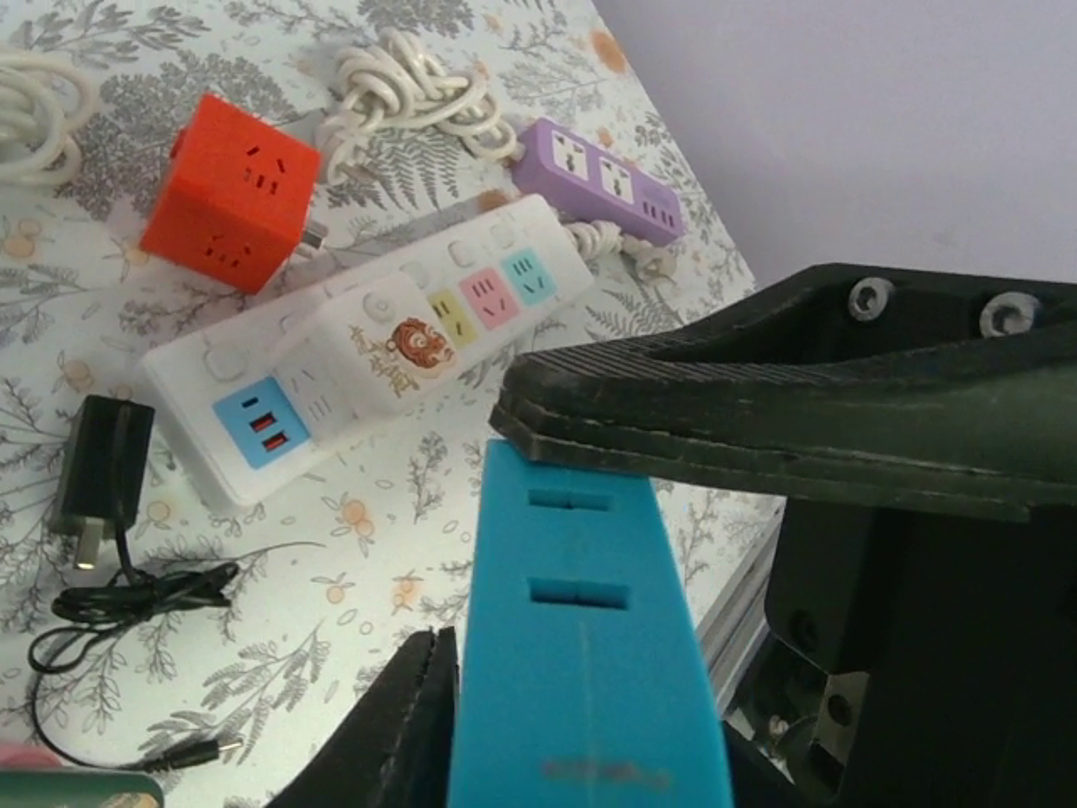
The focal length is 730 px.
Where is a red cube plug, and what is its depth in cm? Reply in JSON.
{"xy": [238, 186], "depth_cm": 32.3}
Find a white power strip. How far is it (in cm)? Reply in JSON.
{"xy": [273, 388], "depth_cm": 33.2}
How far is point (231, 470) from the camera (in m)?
0.308
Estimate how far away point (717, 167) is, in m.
0.757
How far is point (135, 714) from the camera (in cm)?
28.3
